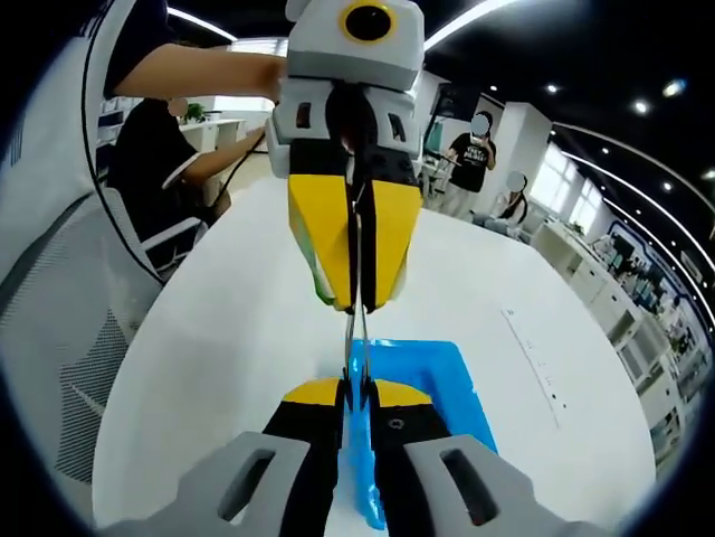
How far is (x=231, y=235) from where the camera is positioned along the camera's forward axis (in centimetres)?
37.6

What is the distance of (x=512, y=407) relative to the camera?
23.0 cm

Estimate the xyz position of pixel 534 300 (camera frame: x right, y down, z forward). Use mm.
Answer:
(445, 68, 481)

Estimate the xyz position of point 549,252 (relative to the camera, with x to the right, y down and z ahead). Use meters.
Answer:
(2.274, -0.259, 2.168)

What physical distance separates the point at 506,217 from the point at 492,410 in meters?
2.557

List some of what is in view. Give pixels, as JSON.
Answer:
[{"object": "tweezers", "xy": [355, 336]}]

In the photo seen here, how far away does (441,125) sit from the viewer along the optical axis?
4.850 ft

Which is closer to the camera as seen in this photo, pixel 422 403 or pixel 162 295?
pixel 422 403

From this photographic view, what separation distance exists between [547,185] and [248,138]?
5.053 metres

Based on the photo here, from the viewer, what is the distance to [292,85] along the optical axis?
3.75 inches

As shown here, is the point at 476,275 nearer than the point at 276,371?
No

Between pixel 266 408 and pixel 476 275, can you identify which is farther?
pixel 476 275

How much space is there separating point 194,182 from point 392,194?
682 mm

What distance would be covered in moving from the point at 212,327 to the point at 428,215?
696mm

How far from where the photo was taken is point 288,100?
0.302 ft

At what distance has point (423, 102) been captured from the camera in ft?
10.440

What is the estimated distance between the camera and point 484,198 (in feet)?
11.302

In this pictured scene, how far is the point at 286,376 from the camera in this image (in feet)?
0.700
